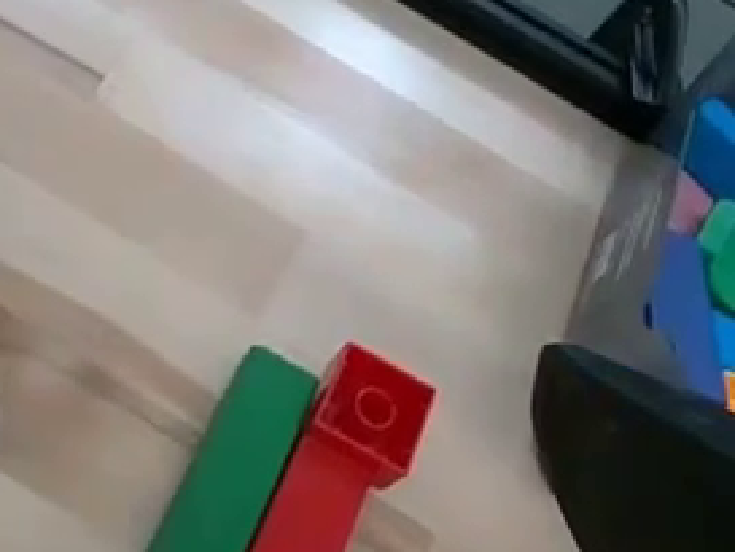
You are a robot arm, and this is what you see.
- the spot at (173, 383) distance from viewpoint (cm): 28
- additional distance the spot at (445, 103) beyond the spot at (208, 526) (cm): 14
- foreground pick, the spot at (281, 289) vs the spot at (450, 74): spot at (281, 289)
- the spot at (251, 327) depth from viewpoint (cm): 30
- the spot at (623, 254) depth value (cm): 33
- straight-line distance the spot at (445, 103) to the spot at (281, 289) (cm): 13
